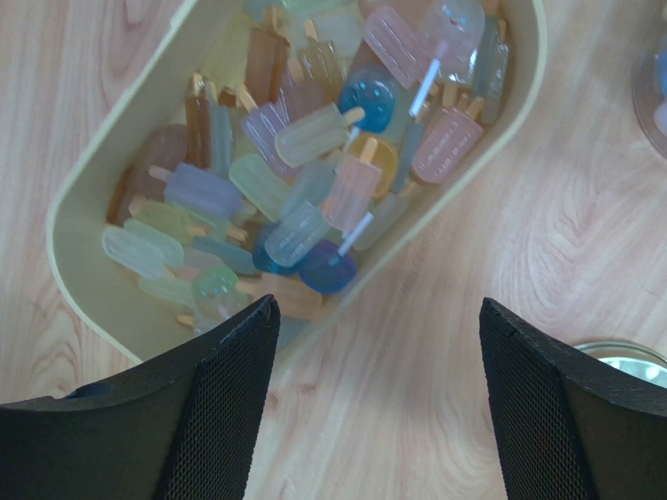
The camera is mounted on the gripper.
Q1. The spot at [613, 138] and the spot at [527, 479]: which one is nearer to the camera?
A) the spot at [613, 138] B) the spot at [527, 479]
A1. B

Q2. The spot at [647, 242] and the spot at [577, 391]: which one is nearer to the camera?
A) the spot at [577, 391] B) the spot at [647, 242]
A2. A

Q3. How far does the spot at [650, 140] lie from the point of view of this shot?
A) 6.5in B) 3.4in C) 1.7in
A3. A

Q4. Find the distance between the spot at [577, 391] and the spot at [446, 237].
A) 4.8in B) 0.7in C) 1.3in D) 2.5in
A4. A

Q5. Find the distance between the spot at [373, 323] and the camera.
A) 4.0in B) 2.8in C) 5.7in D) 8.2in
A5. D

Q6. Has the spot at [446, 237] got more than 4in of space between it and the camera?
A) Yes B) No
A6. A

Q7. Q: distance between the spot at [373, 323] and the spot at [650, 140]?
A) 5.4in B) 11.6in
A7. A

